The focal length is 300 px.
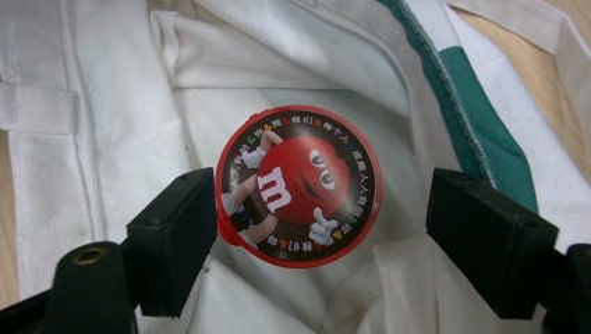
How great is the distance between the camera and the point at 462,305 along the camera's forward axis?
121mm

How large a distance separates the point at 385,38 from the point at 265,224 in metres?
0.10

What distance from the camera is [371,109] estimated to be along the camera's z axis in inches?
8.04

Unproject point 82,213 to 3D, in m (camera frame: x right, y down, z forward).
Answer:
(-0.106, 0.024, 0.151)

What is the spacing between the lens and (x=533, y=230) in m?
0.06

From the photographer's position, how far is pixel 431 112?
11.8 centimetres

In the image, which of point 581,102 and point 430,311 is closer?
point 430,311

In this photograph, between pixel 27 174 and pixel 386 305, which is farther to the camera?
pixel 27 174

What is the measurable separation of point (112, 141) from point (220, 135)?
0.06m

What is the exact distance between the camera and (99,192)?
0.16m

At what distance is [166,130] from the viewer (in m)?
0.18

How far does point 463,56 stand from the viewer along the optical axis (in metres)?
0.15

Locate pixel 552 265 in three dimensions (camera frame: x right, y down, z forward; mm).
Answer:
(53, 20, 62)

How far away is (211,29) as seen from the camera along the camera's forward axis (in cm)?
17.7

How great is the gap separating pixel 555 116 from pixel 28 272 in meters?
0.32

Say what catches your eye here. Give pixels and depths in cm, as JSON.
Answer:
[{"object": "cartoon character", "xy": [300, 185], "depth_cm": 11.2}]

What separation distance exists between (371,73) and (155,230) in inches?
4.96

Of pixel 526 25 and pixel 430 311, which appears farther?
pixel 526 25
